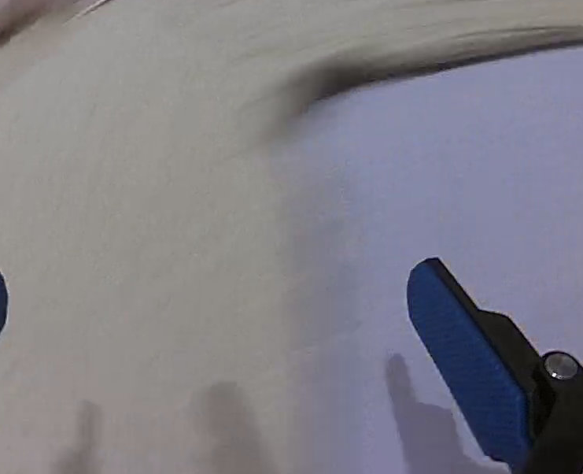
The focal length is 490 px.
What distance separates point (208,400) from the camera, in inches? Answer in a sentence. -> Along the camera's viewing axis, point (208,400) is 6.8 inches out.
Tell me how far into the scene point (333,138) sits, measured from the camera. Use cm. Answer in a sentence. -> In this image, the depth of point (333,138) is roughly 22.3 centimetres.
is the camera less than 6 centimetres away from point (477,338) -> no
